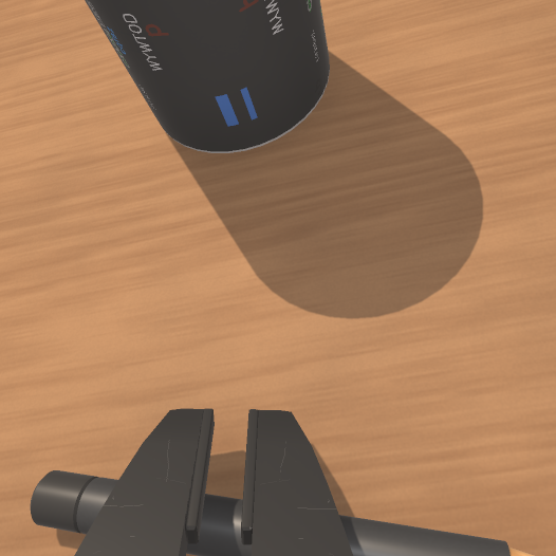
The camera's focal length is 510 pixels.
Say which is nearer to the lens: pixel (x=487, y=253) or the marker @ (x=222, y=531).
The marker @ (x=222, y=531) sits closer.

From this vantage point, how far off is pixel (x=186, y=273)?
6.3 in, roughly.

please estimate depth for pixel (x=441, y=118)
It's about 6.5 in away.

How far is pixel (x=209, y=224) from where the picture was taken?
It's roughly 6.6 in from the lens.

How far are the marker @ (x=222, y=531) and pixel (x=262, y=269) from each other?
roughly 2.8 in

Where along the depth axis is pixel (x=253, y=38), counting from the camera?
Roughly 5.4 in.

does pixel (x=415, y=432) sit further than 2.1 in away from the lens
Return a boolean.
true

